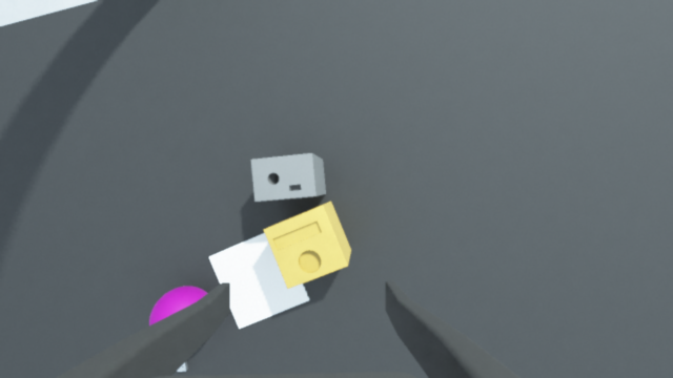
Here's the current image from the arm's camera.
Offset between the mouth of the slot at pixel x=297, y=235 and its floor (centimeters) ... 0.3 cm
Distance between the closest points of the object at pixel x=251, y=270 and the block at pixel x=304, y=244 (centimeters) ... 0.7 cm
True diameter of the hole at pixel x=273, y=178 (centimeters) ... 1.2 cm
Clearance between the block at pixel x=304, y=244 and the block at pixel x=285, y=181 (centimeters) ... 1.0 cm
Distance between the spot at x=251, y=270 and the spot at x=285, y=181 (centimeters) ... 14.3 cm
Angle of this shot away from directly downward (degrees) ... 6°
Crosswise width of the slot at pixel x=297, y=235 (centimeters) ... 1.2 cm
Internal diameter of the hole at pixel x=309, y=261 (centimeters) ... 2.3 cm
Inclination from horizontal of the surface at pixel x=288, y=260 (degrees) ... 0°
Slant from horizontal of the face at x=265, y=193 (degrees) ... 0°
